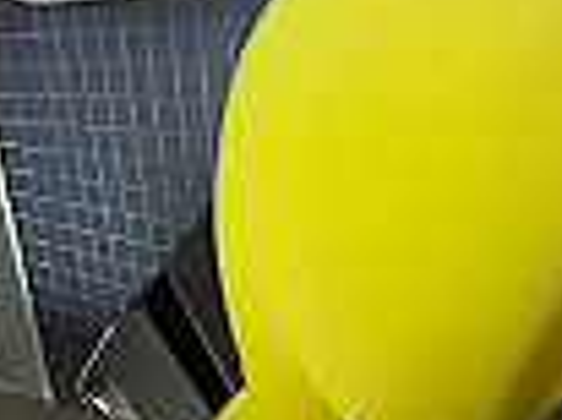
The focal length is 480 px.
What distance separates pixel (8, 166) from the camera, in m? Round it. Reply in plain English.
The depth at pixel (8, 166) is 1.05 metres.
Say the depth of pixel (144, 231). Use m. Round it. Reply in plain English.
From where the picture was taken, pixel (144, 231) is about 0.88 metres away.
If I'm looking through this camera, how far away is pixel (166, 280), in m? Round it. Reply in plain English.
Pixel (166, 280) sits 0.54 metres from the camera.
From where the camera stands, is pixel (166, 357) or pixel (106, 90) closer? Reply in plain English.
When pixel (166, 357) and pixel (106, 90) are compared by distance to the camera, the closer is pixel (166, 357).
